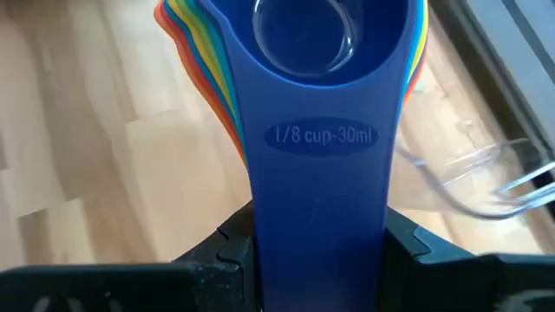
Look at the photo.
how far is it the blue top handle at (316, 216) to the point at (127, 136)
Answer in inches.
It's about 8.3 inches.
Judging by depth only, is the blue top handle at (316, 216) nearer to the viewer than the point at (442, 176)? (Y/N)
Y
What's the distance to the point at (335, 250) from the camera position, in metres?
Close to 0.073 metres.
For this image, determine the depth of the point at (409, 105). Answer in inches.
I'd say 10.2 inches.
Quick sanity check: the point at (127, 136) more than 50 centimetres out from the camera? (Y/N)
N
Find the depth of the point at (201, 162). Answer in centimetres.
The point at (201, 162) sits about 23.0 centimetres away.
